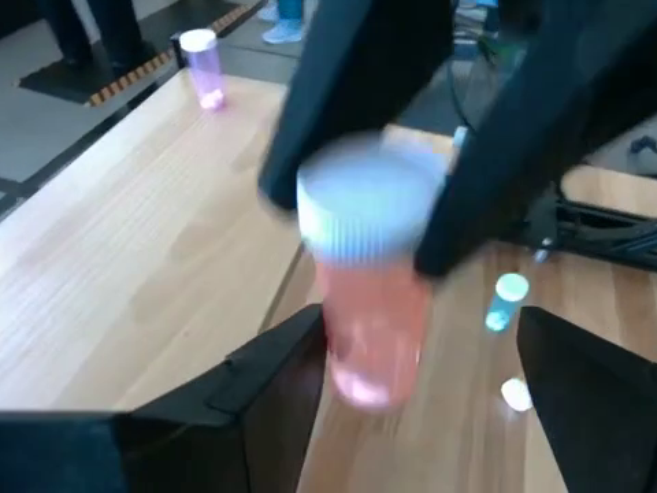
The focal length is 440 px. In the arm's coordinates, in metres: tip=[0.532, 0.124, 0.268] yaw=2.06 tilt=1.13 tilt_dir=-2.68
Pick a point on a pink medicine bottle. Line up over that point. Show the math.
Pink medicine bottle: pixel (371, 180)
Where the gripper would land: (432, 327)
Offset right in the picture ≈ -0.016 m
Offset up in the picture ≈ 0.008 m
Picture right, in the arm's axes = (cos(yaw), sin(yaw)) = (cos(2.06), sin(2.06)) = (-0.470, 0.883)
Picture up, in the arm's axes = (-sin(yaw), cos(yaw)) = (-0.883, -0.470)
Move = offset right × picture right + offset up × picture up = -0.016 × (-0.470, 0.883) + 0.008 × (-0.883, -0.470) = (0.000, -0.018) m
Goal = tip + move = (0.532, 0.124) + (0.000, -0.018) = (0.532, 0.106) m
Distance to move = √(0.000² + (-0.018)²) = 0.018 m
Lined up before moving (within 0.02 m)? 0.018 < 0.02, so yes
